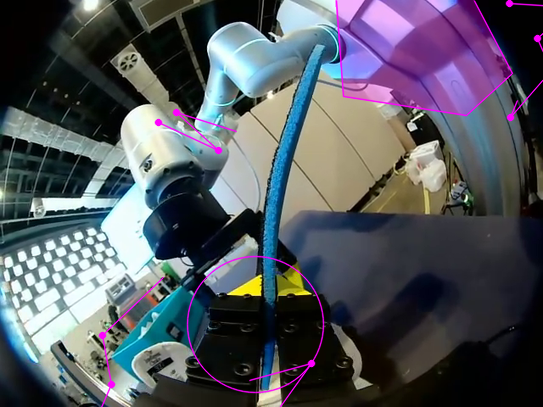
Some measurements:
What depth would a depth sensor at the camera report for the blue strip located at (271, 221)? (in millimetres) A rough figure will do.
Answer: approx. 77 mm
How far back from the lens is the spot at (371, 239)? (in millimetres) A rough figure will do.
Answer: approx. 327 mm
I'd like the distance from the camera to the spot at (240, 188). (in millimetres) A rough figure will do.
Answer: approx. 2201 mm
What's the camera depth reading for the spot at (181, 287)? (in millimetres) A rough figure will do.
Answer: approx. 606 mm
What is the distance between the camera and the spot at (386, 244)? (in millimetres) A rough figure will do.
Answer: approx. 278 mm
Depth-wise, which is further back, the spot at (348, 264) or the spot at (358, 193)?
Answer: the spot at (358, 193)
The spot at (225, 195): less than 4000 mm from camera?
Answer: yes
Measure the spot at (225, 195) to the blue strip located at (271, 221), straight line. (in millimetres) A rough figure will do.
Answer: approx. 2215 mm
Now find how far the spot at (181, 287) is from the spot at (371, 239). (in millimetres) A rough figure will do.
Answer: approx. 682 mm
